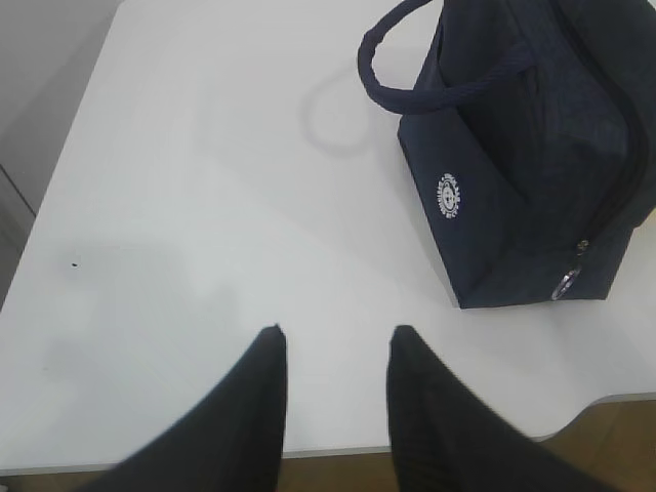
How far away does the surface at (494, 282) sit from the point where this was shot?
1: 14 centimeters
2: 34 centimeters
3: 22 centimeters
-> 2
What is the distance between the camera and the surface at (194, 252)?
1: 17 centimeters
2: 27 centimeters
3: 42 centimeters
-> 3
Tell me if the surface at (201, 359) is nearer to the camera than 70 centimeters.
1: Yes
2: No
-> 1
How far apart are the surface at (485, 94) and the surface at (378, 239) in real space, point to point?
1: 8 centimeters
2: 16 centimeters
3: 2 centimeters
4: 4 centimeters
-> 2
What's the distance to the surface at (378, 239) from the camera position?
1: 72 centimeters
2: 42 centimeters
3: 25 centimeters
-> 2
Which one is closer to the lens, the surface at (485, 94) or the surface at (631, 349), in this image?
1: the surface at (631, 349)
2: the surface at (485, 94)
-> 2
Work out how far the surface at (250, 227) is from the camera's viewpoint.
1: 21 centimeters
2: 43 centimeters
3: 5 centimeters
4: 10 centimeters
-> 2
